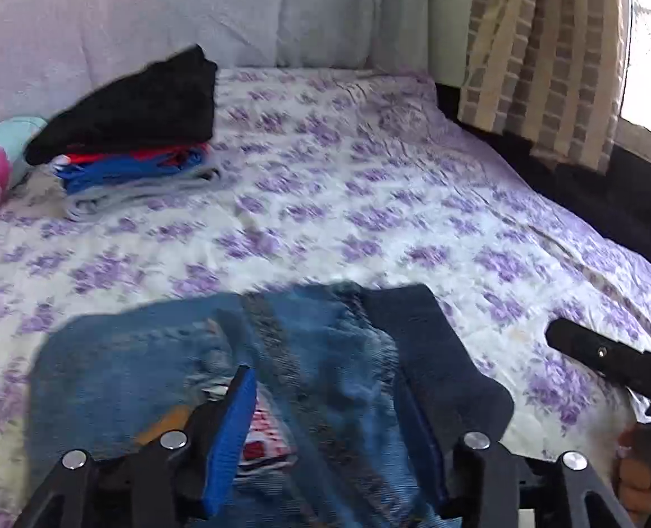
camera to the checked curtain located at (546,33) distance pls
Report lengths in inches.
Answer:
20.3 in
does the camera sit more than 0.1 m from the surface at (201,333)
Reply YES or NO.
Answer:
YES
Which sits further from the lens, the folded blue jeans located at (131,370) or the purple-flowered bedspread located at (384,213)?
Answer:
The purple-flowered bedspread
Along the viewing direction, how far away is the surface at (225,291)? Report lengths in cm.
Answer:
27.5 cm
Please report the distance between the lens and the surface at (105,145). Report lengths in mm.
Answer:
357 mm
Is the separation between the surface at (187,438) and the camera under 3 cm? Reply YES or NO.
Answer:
NO
